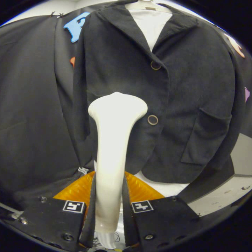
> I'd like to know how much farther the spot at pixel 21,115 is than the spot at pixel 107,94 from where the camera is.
11.0 inches
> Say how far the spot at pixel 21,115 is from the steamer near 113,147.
31.7 inches
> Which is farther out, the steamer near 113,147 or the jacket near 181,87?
the jacket
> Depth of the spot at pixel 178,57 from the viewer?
6.0 inches
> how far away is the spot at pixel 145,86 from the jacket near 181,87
2.8 inches
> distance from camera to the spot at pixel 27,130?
23.4 inches
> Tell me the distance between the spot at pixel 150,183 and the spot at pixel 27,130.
34.2 inches
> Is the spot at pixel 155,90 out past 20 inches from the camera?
no
